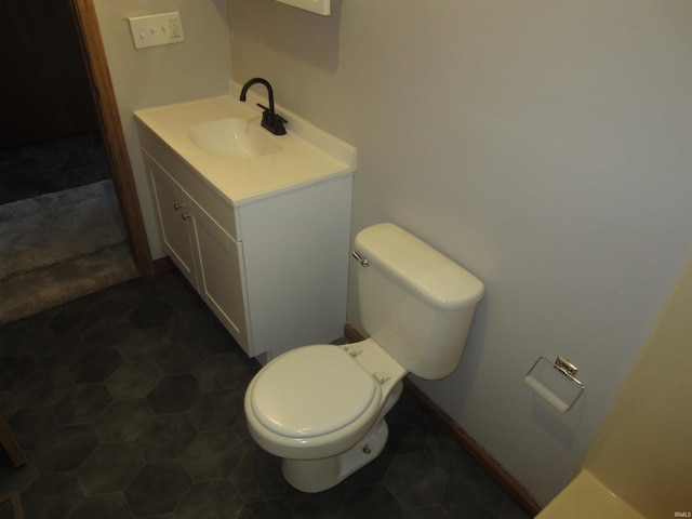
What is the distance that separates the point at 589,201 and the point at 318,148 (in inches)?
39.6

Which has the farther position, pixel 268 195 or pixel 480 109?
pixel 268 195

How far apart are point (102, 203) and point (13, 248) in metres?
0.53

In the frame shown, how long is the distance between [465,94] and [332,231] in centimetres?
73

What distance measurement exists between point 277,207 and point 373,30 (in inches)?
23.5

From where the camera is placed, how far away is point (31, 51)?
3.23 meters

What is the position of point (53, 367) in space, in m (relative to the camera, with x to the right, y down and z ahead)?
(-1.17, 0.43, 1.97)

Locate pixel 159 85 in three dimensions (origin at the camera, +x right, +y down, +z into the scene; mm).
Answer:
(-773, -719, 2051)

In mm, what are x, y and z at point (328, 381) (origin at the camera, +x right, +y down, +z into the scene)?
(-52, 355, 1445)

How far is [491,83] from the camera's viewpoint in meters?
1.18

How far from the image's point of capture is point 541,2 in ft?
3.35

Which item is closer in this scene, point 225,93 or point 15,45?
point 225,93

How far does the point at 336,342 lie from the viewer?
7.08 feet

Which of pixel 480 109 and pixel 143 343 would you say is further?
pixel 143 343

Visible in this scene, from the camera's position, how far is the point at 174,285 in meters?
2.40

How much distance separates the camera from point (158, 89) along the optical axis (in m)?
2.05

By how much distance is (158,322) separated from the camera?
7.19 feet

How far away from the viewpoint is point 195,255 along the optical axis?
2.00 meters

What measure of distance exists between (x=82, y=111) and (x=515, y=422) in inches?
141

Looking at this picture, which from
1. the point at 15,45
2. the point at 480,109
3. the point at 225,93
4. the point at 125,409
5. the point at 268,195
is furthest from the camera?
the point at 15,45

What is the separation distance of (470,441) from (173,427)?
3.47ft

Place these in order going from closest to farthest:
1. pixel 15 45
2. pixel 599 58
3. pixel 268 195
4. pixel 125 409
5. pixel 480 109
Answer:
pixel 599 58
pixel 480 109
pixel 268 195
pixel 125 409
pixel 15 45

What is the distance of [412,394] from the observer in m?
1.92
